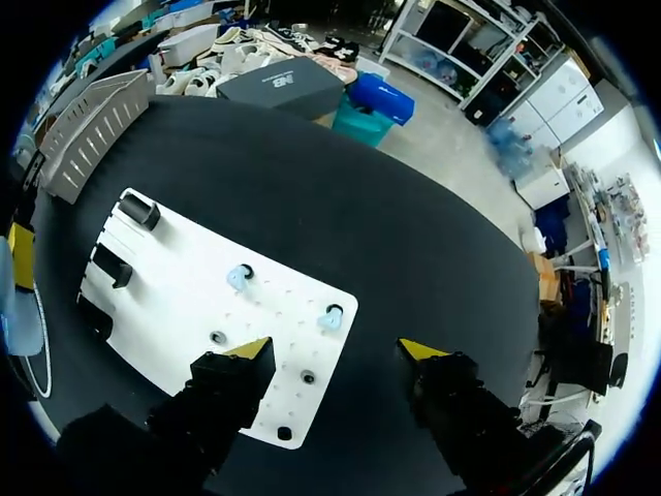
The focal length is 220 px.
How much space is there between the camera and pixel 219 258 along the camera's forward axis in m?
0.17

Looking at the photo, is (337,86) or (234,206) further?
(337,86)

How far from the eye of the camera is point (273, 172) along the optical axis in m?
0.21

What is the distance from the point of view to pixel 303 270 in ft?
0.64

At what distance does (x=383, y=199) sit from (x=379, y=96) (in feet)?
3.23

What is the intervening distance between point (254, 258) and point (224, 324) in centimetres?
6.3

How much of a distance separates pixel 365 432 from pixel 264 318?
0.492 ft

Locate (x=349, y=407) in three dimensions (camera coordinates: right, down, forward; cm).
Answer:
(1.4, 13.8, 16.9)

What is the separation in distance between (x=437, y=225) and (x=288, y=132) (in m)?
0.22

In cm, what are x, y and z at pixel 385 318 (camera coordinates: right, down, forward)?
(4.9, 5.7, 20.0)

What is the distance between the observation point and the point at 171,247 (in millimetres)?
162

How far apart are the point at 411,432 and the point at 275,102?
0.66 meters

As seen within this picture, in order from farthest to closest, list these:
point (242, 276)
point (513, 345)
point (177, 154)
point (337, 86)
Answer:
point (337, 86)
point (513, 345)
point (177, 154)
point (242, 276)

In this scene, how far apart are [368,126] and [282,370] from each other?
1052mm

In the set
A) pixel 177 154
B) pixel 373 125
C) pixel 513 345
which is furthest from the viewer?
pixel 373 125

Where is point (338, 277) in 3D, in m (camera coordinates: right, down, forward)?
(0.003, 0.017, 0.200)

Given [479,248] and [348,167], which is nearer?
[348,167]

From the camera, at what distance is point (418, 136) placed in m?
1.47

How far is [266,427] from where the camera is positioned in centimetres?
14.1

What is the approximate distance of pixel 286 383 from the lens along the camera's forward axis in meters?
0.16

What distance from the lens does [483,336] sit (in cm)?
22.5

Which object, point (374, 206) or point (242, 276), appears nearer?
point (242, 276)

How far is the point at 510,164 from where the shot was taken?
1.61 m
